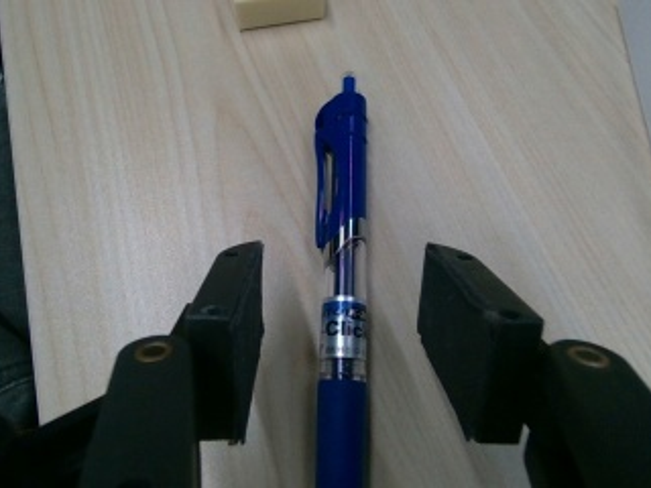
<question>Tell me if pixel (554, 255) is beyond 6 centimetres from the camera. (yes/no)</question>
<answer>yes</answer>
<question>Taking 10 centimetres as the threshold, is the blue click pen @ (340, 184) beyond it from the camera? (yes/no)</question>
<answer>yes</answer>
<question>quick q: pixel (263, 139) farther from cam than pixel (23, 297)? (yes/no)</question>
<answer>no</answer>
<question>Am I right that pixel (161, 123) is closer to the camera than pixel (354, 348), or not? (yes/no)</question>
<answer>no</answer>
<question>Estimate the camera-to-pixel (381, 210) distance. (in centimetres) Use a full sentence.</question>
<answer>From the lens, pixel (381, 210) is about 13.4 centimetres away.</answer>
